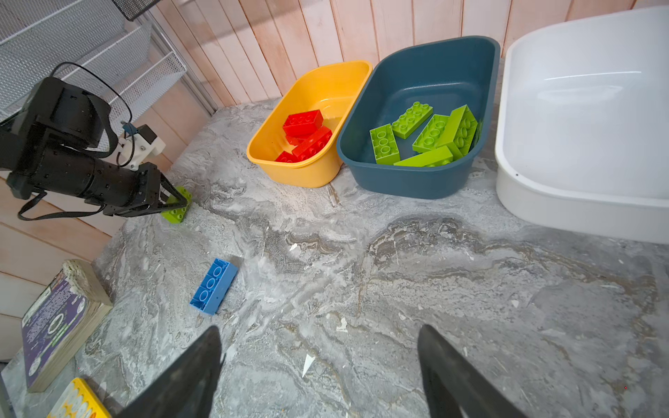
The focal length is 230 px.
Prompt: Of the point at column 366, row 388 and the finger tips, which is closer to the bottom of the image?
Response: The point at column 366, row 388 is closer to the bottom edge than the finger tips.

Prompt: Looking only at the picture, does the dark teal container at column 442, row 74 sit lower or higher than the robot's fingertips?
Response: The dark teal container at column 442, row 74 is higher in the picture.

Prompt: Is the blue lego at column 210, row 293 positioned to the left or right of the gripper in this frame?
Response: From the hand's current position, the blue lego at column 210, row 293 is to the left.

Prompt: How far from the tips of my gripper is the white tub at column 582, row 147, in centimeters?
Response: The white tub at column 582, row 147 lies roughly 34.8 cm from the fingertips.

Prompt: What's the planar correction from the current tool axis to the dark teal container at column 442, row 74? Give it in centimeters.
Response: The sideways and vertical offset from the gripper's axis to the dark teal container at column 442, row 74 is 19.8 cm right and 9.7 cm up.

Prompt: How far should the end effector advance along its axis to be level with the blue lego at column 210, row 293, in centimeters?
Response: The blue lego at column 210, row 293 lies ahead of the gripper tips, along the gripper axis, by 17.2 cm.

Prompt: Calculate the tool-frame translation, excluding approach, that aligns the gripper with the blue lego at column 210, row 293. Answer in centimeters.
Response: To center the blue lego at column 210, row 293 on the tool axis, the gripper moves 15.3 cm left and 15.5 cm down.

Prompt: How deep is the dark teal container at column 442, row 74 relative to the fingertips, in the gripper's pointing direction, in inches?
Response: For the fingertips to be even with the dark teal container at column 442, row 74, the arm must advance 14.8 in.

